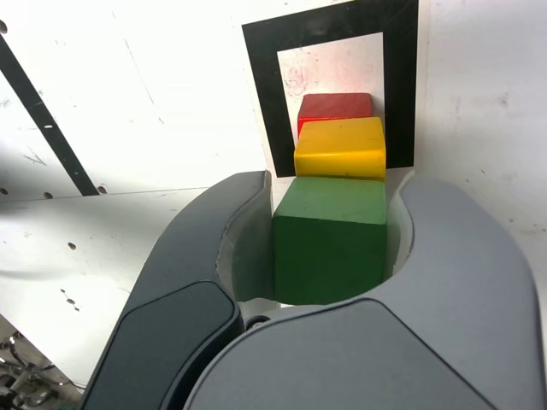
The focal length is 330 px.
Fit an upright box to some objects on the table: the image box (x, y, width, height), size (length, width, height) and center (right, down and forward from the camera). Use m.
yellow block: [294, 117, 91, 63], [0.038, 0.012, 0.085], [0.036, -0.042, 0.177] m

